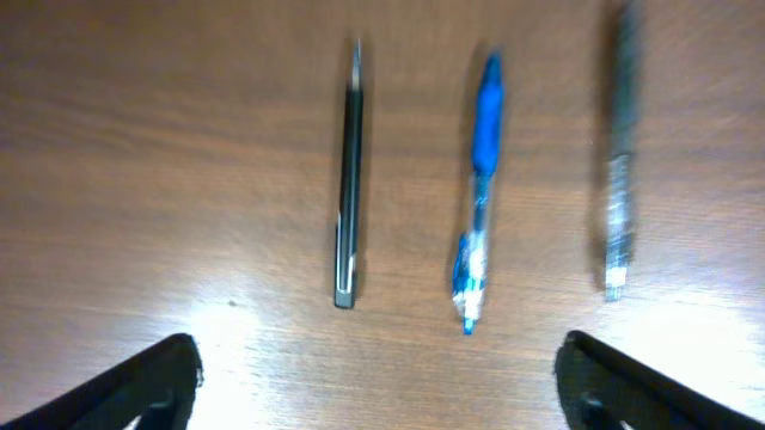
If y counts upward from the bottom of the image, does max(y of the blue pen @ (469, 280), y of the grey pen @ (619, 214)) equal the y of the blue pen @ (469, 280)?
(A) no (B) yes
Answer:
A
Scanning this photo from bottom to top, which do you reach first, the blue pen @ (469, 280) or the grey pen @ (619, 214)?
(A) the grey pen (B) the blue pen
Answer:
B
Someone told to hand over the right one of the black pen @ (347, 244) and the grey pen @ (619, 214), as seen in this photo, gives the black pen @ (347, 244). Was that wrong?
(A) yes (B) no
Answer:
A
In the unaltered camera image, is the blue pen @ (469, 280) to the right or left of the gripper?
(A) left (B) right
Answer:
B
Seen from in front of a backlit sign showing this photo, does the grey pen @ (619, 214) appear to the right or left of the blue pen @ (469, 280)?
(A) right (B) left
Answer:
A
